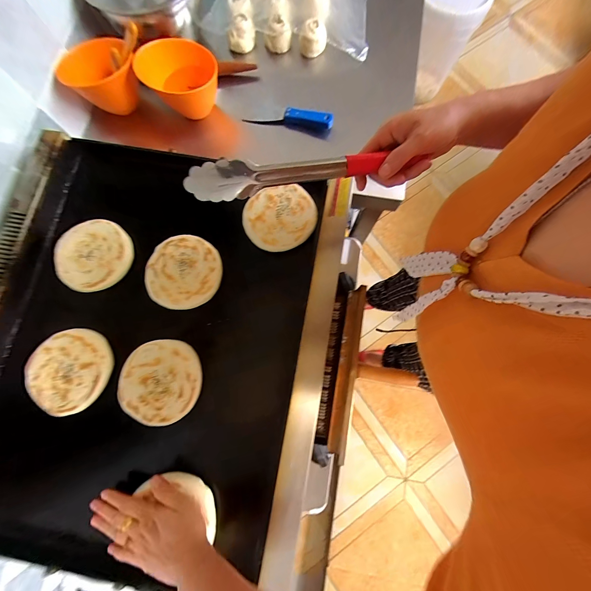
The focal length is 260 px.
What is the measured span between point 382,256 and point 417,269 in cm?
109.2

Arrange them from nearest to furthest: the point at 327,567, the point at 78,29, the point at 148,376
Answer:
the point at 148,376, the point at 78,29, the point at 327,567

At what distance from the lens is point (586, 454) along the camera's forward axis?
4.57 inches

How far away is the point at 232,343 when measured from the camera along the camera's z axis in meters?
0.449

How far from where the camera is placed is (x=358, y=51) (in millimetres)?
690

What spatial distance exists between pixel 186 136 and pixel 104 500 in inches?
30.04

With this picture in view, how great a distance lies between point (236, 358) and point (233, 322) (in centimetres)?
6.3

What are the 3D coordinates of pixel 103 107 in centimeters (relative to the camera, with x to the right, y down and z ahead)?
(-43.4, -42.4, 59.7)

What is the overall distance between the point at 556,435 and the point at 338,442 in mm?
348

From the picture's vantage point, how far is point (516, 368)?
163mm

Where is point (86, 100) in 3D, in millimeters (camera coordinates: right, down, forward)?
(-452, -423, 573)

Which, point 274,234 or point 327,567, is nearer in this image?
point 274,234

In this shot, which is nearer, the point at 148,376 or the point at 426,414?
the point at 148,376

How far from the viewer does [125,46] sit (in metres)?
0.559

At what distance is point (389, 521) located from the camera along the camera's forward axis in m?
1.130

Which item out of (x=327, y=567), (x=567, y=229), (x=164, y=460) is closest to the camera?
(x=567, y=229)

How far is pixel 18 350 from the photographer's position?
0.466 m

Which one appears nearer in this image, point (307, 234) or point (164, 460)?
point (307, 234)

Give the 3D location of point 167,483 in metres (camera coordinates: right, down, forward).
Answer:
(-0.185, 0.271, 0.382)

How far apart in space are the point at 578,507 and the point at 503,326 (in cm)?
10.1

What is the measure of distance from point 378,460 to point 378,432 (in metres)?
0.112

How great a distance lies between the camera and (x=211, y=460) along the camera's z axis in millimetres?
426

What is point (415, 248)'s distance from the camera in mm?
1358
